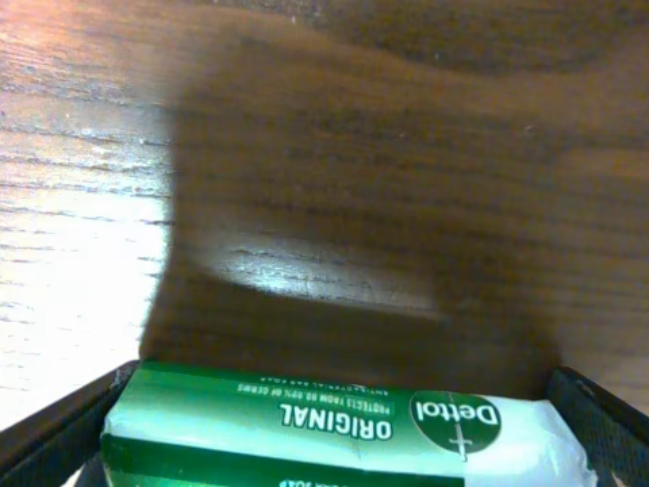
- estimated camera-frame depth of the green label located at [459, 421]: 0.077 m
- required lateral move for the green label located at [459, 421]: right
